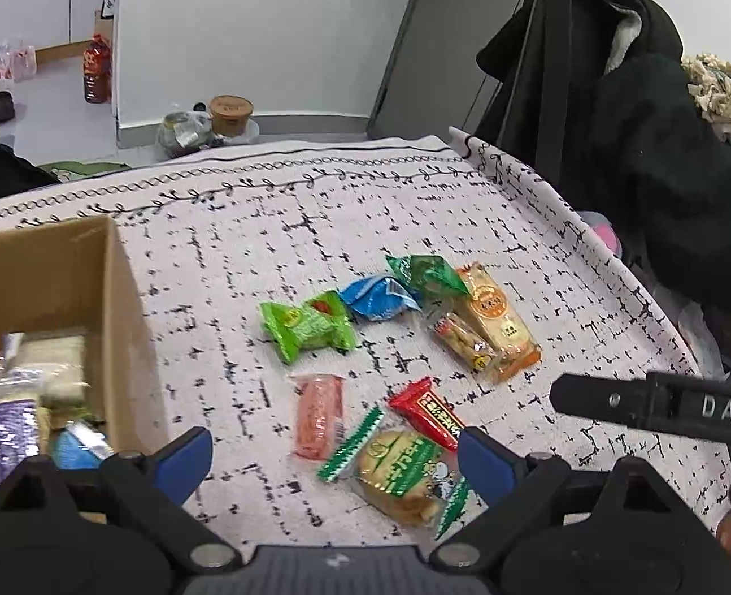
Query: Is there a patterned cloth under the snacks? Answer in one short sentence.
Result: Yes, the snacks are lying on a patterned cloth.
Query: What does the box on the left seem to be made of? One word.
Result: Cardboard
Query: how much deeper in the frame is the long orange packet seen at column 497, row 319 than the pale packet seen at column 60, row 359
Use inches. No need to be exact.
Result: Approximately 5 in
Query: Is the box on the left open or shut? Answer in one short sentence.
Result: The box is open.
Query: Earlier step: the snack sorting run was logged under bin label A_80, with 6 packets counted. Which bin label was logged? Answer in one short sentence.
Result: The bin label logged was A_80.
